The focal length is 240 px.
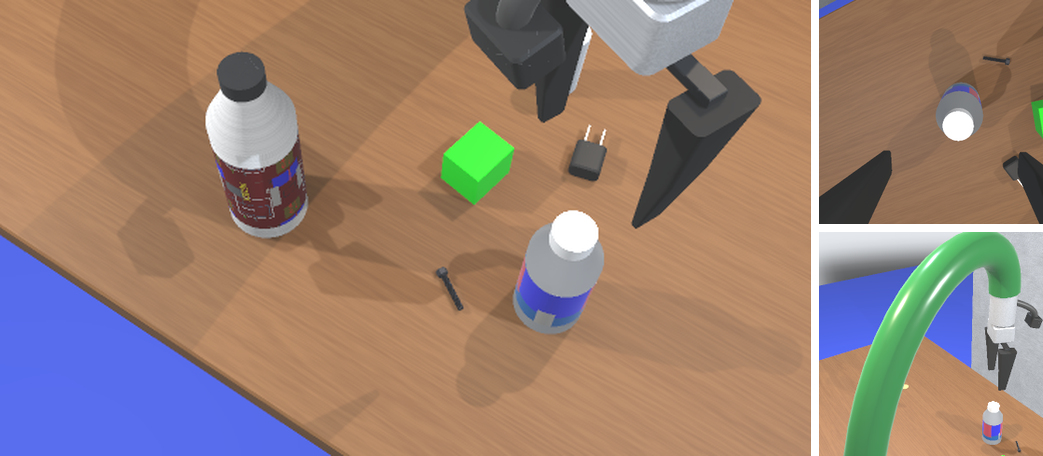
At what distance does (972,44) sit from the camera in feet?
1.044

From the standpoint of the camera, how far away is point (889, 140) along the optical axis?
1.224ft

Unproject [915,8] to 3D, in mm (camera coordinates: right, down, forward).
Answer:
(-20, -135, 318)

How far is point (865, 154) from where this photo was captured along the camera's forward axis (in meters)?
0.385

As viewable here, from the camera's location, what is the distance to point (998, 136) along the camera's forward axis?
34.6cm

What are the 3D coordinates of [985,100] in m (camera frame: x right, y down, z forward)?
(0.076, -0.015, 0.336)

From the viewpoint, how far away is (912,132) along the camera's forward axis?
0.364m

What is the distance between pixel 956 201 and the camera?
384mm

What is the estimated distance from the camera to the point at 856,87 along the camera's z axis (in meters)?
0.358

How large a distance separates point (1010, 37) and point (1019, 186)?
22.1cm

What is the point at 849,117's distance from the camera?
14.65 inches

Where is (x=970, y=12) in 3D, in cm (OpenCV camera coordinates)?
(5.1, -12.8, 30.8)

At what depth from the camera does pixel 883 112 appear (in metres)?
0.362
